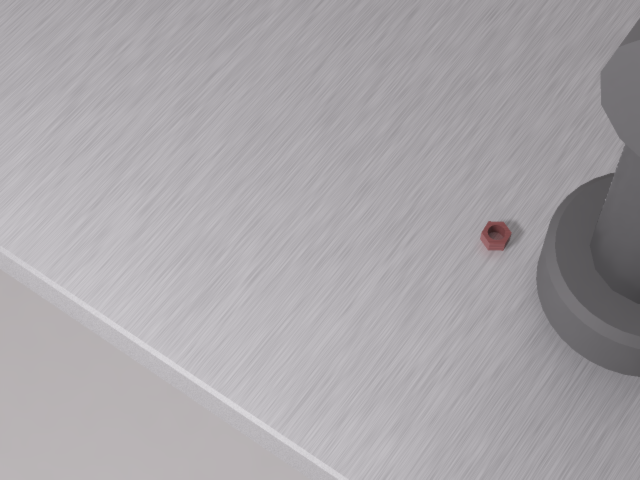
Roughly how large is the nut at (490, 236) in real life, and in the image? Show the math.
Actual span ~ 1.5 cm
Endpoints: (480, 236), (510, 236)
Apparent span = 510 - 480 = 30 px
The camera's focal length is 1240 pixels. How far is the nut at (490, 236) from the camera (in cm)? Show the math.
Distance = focal length * actual span / apparent span = 1240 * 1.5 / 30 = 62.0 cm
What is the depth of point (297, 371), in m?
0.571
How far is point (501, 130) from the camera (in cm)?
64.2
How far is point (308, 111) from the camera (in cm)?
64.8
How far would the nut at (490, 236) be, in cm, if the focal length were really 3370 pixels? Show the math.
Distance = focal length * actual span / apparent span = 3370 * 1.5 / 30 = 168.5 cm
